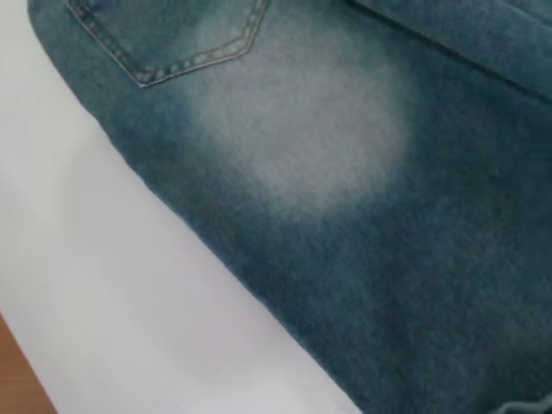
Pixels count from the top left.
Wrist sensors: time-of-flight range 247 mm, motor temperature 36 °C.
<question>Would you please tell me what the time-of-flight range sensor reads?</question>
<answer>247 mm</answer>
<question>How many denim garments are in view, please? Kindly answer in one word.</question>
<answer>One</answer>
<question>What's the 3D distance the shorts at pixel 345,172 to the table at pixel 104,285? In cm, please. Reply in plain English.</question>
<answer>distance from the shorts at pixel 345,172 to the table at pixel 104,285 is roughly 12.2 centimeters</answer>
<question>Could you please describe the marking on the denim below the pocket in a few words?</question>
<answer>A pale, faded patch</answer>
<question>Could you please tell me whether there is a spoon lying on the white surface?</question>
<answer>No, there is no spoon on the white surface.</answer>
